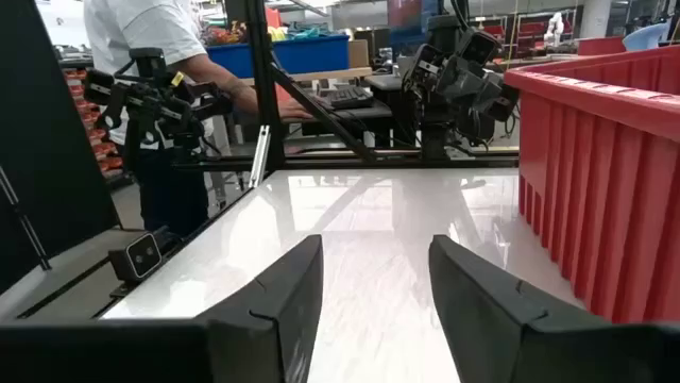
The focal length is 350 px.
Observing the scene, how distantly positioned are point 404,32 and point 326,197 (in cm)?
114.5

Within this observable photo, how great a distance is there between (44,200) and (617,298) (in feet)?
9.581

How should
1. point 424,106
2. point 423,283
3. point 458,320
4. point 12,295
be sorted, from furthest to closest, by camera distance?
point 12,295, point 424,106, point 423,283, point 458,320

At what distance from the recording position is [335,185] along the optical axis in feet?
2.397

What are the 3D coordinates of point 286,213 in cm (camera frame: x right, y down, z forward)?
(-9.8, 3.6, 61.9)

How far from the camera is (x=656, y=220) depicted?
22.3cm

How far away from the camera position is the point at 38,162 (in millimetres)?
2173

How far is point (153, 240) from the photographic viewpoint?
1.483ft

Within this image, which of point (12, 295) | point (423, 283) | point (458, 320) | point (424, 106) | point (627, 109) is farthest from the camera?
point (12, 295)

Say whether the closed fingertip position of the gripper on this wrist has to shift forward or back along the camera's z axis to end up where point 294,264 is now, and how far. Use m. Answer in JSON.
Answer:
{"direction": "back", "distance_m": 0.026}

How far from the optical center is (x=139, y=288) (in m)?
0.430

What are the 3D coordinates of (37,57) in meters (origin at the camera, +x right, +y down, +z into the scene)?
(-1.861, -0.827, 2.092)

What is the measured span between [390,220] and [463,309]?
1.585ft

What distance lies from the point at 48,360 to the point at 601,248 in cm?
35.8

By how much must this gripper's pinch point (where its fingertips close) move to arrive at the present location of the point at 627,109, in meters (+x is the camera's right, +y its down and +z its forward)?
(0.180, -0.075, 0.118)

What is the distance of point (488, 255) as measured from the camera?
44.1 cm

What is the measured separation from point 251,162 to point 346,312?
61.5 centimetres

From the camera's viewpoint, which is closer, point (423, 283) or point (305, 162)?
point (423, 283)

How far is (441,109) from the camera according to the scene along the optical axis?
720 millimetres

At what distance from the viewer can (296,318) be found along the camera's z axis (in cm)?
7.2

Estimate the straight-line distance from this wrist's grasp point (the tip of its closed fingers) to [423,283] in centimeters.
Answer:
32.1

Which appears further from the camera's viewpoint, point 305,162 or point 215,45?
point 215,45

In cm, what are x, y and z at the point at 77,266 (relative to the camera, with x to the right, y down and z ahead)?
(-180.4, 50.0, 232.7)

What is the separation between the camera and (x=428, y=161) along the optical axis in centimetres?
78.1

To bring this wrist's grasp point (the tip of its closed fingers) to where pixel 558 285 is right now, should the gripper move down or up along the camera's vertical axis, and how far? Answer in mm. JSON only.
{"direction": "down", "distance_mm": 82}

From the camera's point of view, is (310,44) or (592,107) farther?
(310,44)

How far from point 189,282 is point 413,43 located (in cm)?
137.4
